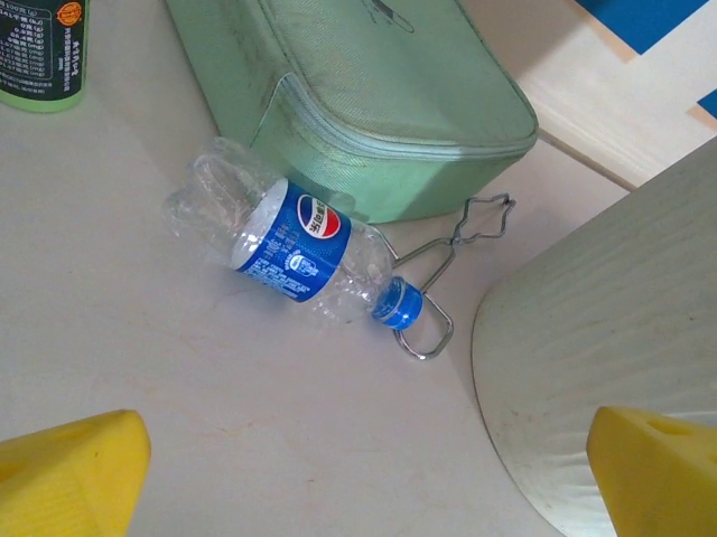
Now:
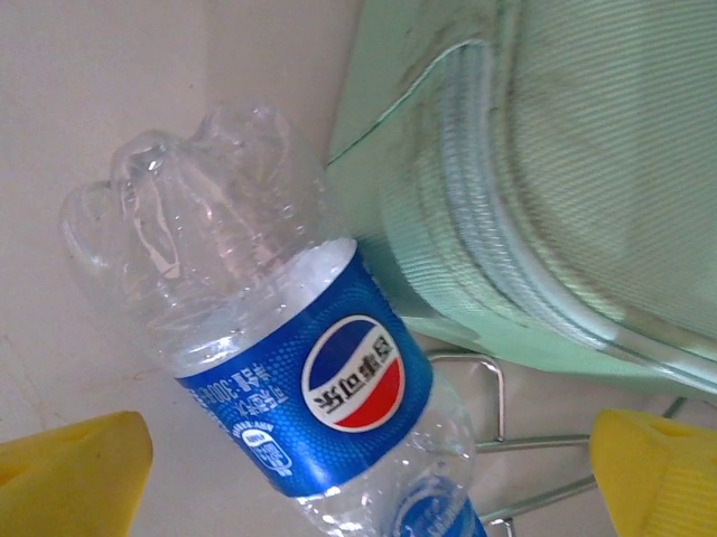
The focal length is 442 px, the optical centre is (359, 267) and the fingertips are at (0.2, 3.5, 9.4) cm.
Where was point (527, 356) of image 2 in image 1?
[381, 205]
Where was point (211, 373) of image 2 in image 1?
[266, 239]
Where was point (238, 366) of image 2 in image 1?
[275, 228]
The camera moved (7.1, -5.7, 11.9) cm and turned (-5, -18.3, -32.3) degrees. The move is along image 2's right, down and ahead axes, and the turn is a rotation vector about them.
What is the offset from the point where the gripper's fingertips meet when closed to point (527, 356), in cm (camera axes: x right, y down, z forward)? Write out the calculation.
In image 1: (381, 205)
Lens distortion: small
Without the rotation = (381, 205) rotated by (5, 18.3, 32.3) degrees = (569, 225)
Disparity in y = 225 - 356 = -131 px
Pixels from centre = 225 - 267 = -42 px
Depth = (focal length * move down - pixels from centre * move ahead) / disparity = (442 * (-5.7) - (-42) * 11.9) / (-131) = (-2519.4 - (-499.8)) / (-131) = -2019.6 / (-131) = 15.4 cm
Right of the camera = (x - centre x) * depth / focal length = (527 - 359) * 15.4 / 442 = 5.9 cm
Down from the camera = (y - centre y) * depth / focal length = (356 - 267) * 15.4 / 442 = 3.1 cm
From the fingertips = (right, down, depth) - fingertips = (5.9, 3.1, 15.4) - (0.2, 3.5, 9.4) = (5.7, -0.4, 6.0) cm
Between the fingers? no
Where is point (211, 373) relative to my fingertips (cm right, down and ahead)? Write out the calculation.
In image 1: (266, 239)
Lens distortion: small
Without the rotation = (266, 239) rotated by (5, 18.3, 32.3) degrees = (441, 195)
Disparity in x = 441 - 211 = 230 px
Pixels from centre = 441 - 359 = 82 px
Depth = (focal length * move right - pixels from centre * move ahead) / disparity = (442 * 7.1 - 82 * 11.9) / 230 = (3138.2 - 975.8) / 230 = 2162.4 / 230 = 9.4 cm
Right of the camera = (x - centre x) * depth / focal length = (211 - 359) * 9.4 / 442 = -3.1 cm
Down from the camera = (y - centre y) * depth / focal length = (373 - 267) * 9.4 / 442 = 2.3 cm
From the fingertips = (right, down, depth) - fingertips = (-3.1, 2.3, 9.4) - (0.2, 3.5, 9.4) = (-3.3, -1.2, 0.0) cm
Between the fingers? maybe
